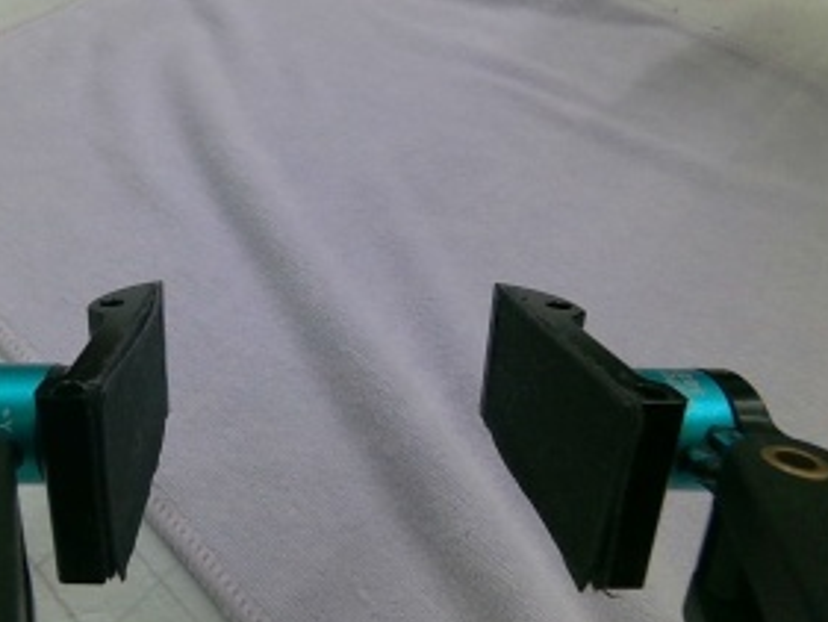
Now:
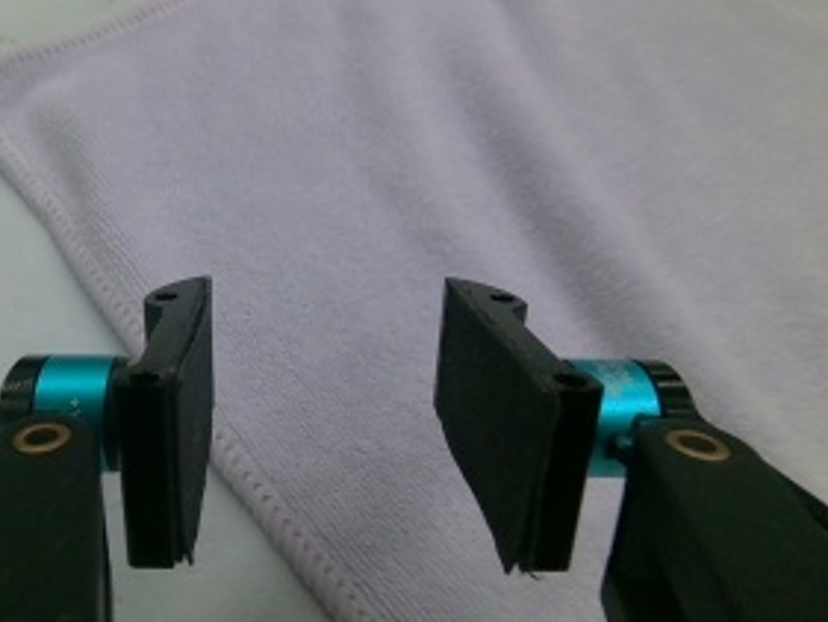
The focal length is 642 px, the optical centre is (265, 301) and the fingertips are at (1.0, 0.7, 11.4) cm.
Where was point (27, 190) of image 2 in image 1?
out of view
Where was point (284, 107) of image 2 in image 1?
[43, 110]
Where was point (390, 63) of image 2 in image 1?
[120, 74]
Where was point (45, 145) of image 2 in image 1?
out of view
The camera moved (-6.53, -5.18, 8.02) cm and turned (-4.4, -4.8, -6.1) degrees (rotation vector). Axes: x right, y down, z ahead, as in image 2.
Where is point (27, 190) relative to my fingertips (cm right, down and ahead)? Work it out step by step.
In image 1: out of view, so can't triangulate
Depth by eye ≈ 16.4 cm
Right of the camera = (x - centre x) × depth / focal length = (27 - 265) × 16.4 / 642 = -6.1 cm
Down from the camera = (y - centre y) × depth / focal length = (190 - 301) × 16.4 / 642 = -2.8 cm
From the fingertips = (right, down, depth) - fingertips = (-6.1, -2.8, 16.4) - (1.0, 0.7, 11.4) = (-7.1, -3.5, 5.0) cm
Between the fingers? no
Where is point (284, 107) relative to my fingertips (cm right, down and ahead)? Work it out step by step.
In image 1: (43, 110)
Lens distortion: small
Without the rotation = (43, 110) rotated by (4.4, 4.8, 6.1) degrees = (120, 40)
Disparity in x = 120 - 284 = -164 px
Pixels from centre = 120 - 265 = -145 px
Depth = (focal length × move right - pixels from centre × move ahead) / disparity = (642 × (-6.53) - (-145) × 8.02) / (-164) = (-4192.26 - (-1162.9)) / (-164) = -3029.36 / (-164) = 18.5 cm
Right of the camera = (x - centre x) × depth / focal length = (284 - 265) × 18.5 / 642 = 0.5 cm
Down from the camera = (y - centre y) × depth / focal length = (107 - 301) × 18.5 / 642 = -5.6 cm
From the fingertips = (right, down, depth) - fingertips = (0.5, -5.6, 18.5) - (1.0, 0.7, 11.4) = (-0.5, -6.3, 7.1) cm
Between the fingers? no
